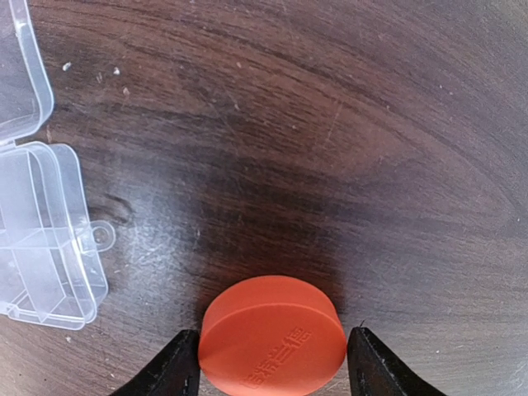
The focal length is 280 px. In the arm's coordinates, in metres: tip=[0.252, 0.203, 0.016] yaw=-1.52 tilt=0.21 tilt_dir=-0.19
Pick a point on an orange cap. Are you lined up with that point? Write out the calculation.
Orange cap: at (274, 340)
Going straight down, the gripper lands at: (272, 345)
Error right in the image: about 0.000 m
Error up in the image: about 0.013 m
Image right, in the arm's axes = (cos(yaw), sin(yaw)) = (cos(-1.52), sin(-1.52)) = (0.051, -0.999)
Image up, in the arm's axes = (-sin(yaw), cos(yaw)) = (0.999, 0.051)
Move = error right * image right + error up * image up = 0.000 * (0.051, -0.999) + 0.013 * (0.999, 0.051) = (0.013, 0.001) m
New position = tip + move = (0.252, 0.203) + (0.013, 0.001) = (0.265, 0.204) m
Length of the move = sqrt(0.013^2 + 0.001^2) = 0.013 m
Lined up (within 0.02 m)? 0.013 < 0.02, so yes
